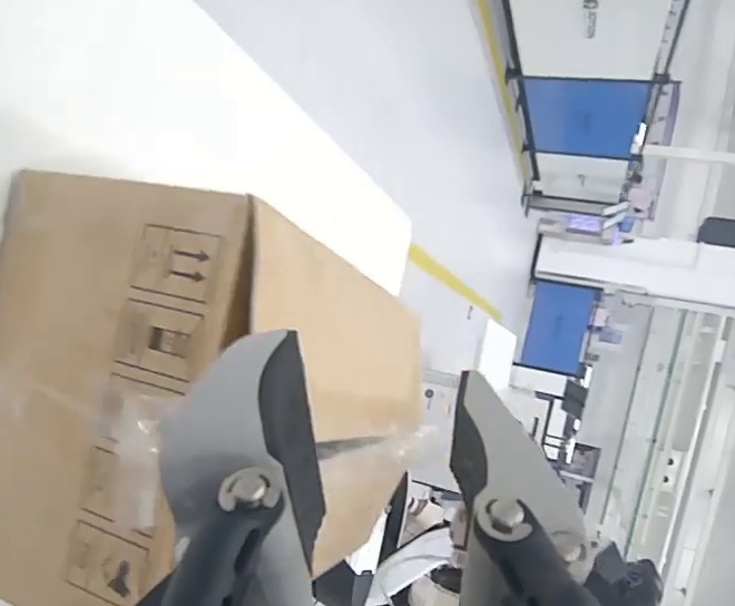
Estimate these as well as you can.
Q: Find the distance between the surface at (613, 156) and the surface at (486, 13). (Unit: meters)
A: 2.17
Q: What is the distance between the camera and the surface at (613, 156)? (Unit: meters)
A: 4.89
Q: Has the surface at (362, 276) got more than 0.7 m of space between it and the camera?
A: no
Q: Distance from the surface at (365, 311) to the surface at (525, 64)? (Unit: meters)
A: 4.12
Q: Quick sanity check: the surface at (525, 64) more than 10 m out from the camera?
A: no
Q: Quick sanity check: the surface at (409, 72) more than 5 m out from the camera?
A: no
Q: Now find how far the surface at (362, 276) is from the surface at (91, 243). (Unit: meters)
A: 0.18
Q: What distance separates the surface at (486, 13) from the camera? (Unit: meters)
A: 3.37
